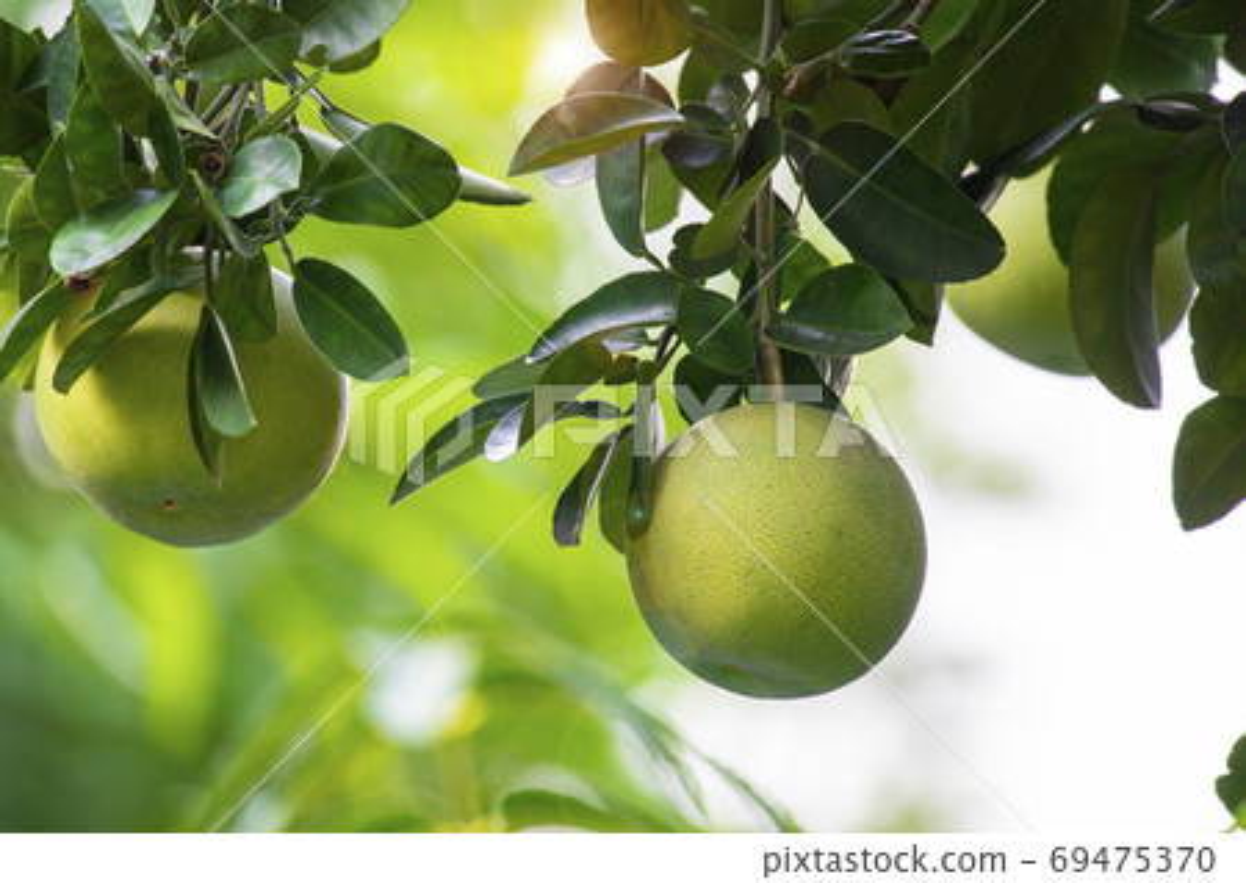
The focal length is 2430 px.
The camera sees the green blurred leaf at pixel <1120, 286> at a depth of 104.8 cm.
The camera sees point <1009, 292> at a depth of 114.5 cm.
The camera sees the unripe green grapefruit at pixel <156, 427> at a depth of 96.5 cm.
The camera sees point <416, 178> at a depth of 90.5 cm.
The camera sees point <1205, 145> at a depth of 103.9 cm.
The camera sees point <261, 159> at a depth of 87.7 cm.
